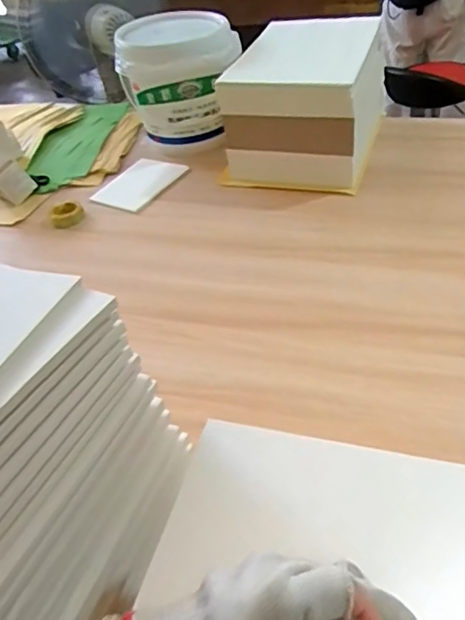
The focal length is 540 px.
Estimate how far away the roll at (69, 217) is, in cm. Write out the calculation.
Opposite edges: (50, 215), (84, 215)
True size ≈ 6.9 cm
Size in pixels = 84 - 50 = 34 px
Distance = focal length × true size / size in pixels = 540 × 6.9 / 34 = 109.6 cm
